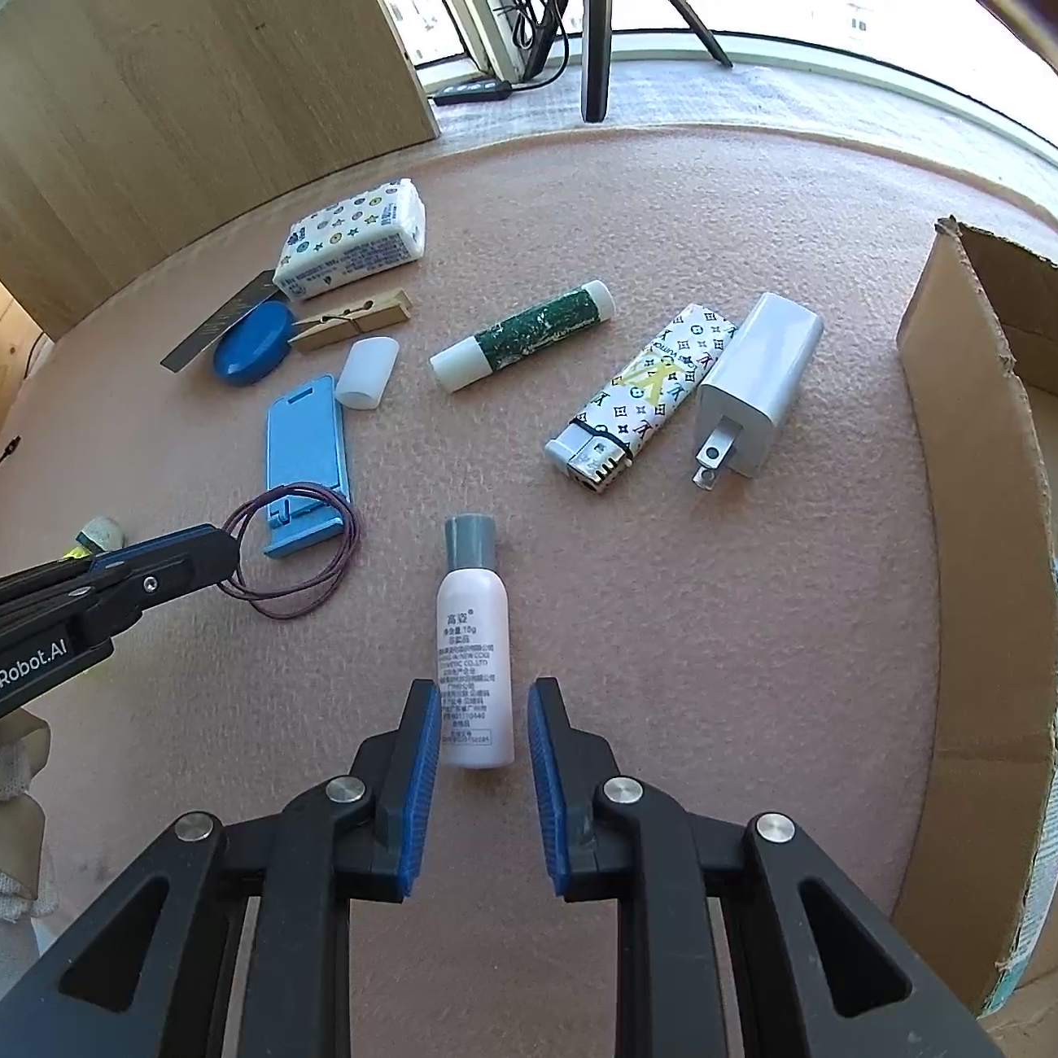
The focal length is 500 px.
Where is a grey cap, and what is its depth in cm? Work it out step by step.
Location: (469, 534)
Edge pixels: (470, 513), (471, 568)
Span in pixels = sqrt((471 - 470)^2 + (568 - 513)^2) = 55 px
Real span ≈ 1.6 cm
Distance from the camera = focal length * real span / span in pixels = 500 * 1.6 / 55 = 14.5 cm
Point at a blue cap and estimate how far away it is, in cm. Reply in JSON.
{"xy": [256, 343], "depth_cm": 21.4}
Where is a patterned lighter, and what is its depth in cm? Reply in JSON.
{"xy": [609, 431], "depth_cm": 14.7}
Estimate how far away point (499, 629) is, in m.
0.136
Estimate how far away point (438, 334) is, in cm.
19.4
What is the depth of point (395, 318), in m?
0.200
